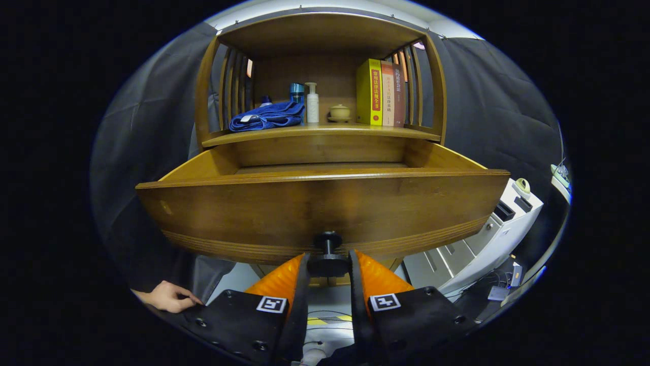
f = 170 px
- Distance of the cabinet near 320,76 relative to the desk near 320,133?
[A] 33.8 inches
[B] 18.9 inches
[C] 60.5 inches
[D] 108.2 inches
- B
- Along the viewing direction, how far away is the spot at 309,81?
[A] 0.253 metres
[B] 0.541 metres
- B
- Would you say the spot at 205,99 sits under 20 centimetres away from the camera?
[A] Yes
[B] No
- B
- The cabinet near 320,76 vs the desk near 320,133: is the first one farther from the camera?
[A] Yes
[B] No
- A
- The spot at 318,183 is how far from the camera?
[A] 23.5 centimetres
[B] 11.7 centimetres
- B
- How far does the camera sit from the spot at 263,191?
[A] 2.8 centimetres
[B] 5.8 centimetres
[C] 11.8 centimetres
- C
